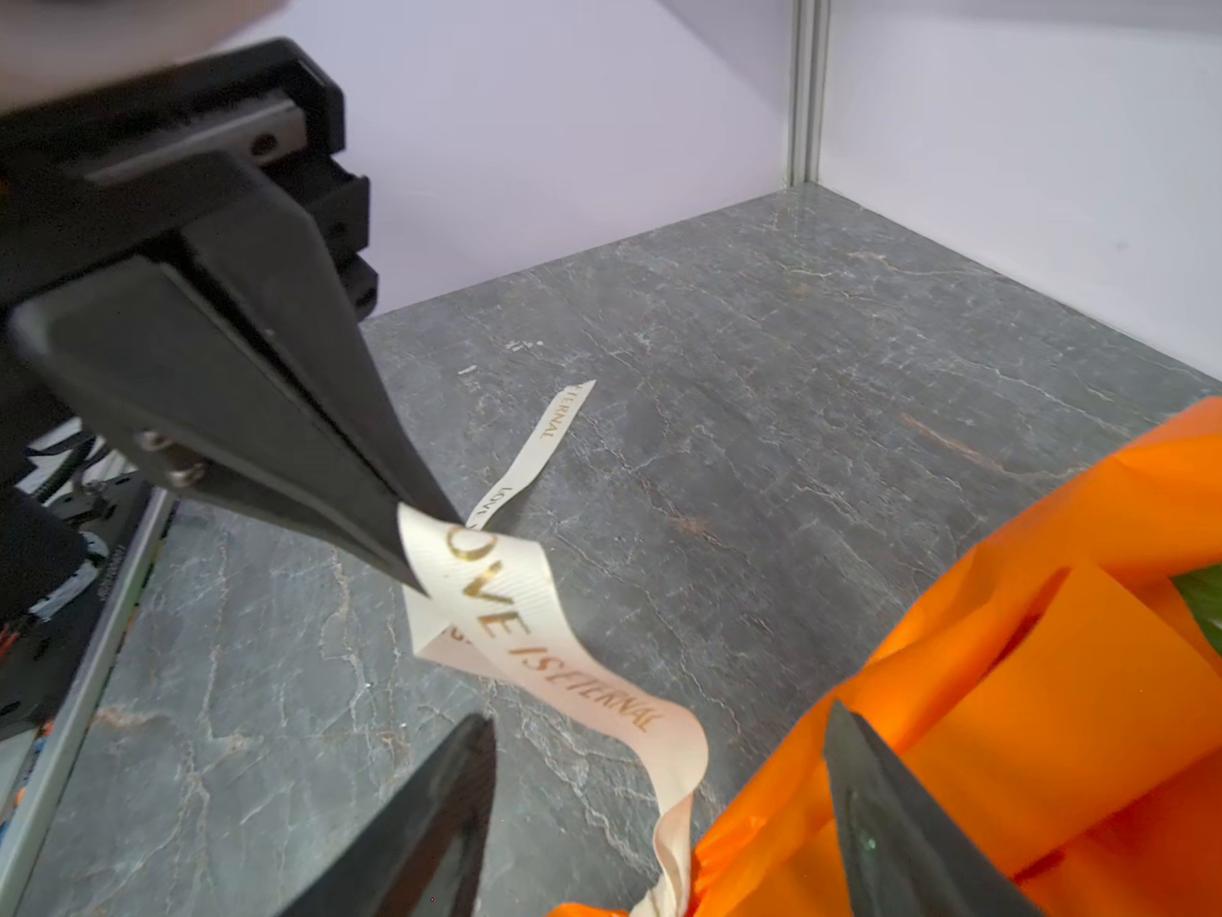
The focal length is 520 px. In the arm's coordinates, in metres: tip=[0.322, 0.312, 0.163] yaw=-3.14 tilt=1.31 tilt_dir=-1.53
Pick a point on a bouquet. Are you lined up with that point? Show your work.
Bouquet: pixel (1113, 723)
Where the gripper would land if lowered straight down: (696, 877)
Error right in the image ≈ 0.104 m
Error up in the image ≈ 0.013 m
Image right, in the arm's axes = (cos(yaw), sin(yaw)) = (cos(-3.14), sin(-3.14)) = (-1.000, -0.002)
Image up, in the arm's axes = (-sin(yaw), cos(yaw)) = (0.002, -1.000)
Move = error right × image right + error up × image up = 0.104 × (-1.000, -0.002) + 0.013 × (0.002, -1.000) = (-0.104, -0.013) m
Target = tip + move = (0.322, 0.312) + (-0.104, -0.013) = (0.218, 0.299) m
Length of the move = √((-0.104)² + (-0.013)²) = 0.105 m
Lined up (within 0.02 m)? 0.105 ≥ 0.02, so no
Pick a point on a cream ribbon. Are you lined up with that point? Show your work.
Cream ribbon: pixel (551, 634)
Where the gripper would land if lowered straight down: (696, 877)
Error right in the image ≈ -0.019 m
Error up in the image ≈ 0.017 m
Image right, in the arm's axes = (cos(yaw), sin(yaw)) = (cos(-3.14), sin(-3.14)) = (-1.000, -0.002)
Image up, in the arm's axes = (-sin(yaw), cos(yaw)) = (0.002, -1.000)
Move = error right × image right + error up × image up = -0.019 × (-1.000, -0.002) + 0.017 × (0.002, -1.000) = (0.019, -0.017) m
Target = tip + move = (0.322, 0.312) + (0.019, -0.017) = (0.341, 0.295) m
Length of the move = √(0.019² + (-0.017)²) = 0.025 m
Lined up (within 0.02 m)? 0.025 ≥ 0.02, so no
